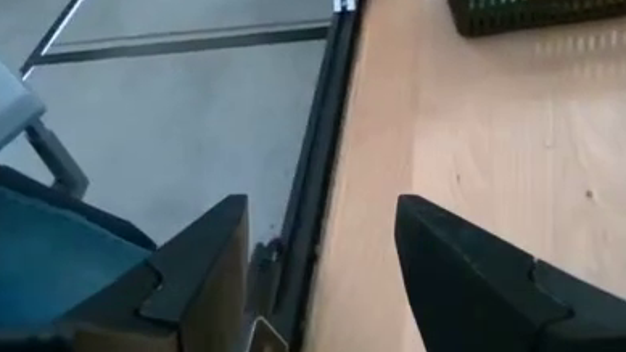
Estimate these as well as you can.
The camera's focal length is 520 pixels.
From this vantage point, how far off is pixel [406, 237] in cm? Leave out the unit.
Answer:
10.3
Pixel [625, 243] or pixel [234, 301]: which one is farther away from the camera?
Answer:
pixel [625, 243]
please estimate depth for pixel [591, 211]
Measure in cm. Leave out the unit.
Answer:
29.4
Range to pixel [126, 100] in cm? Leave out the unit.
Answer:
177.5
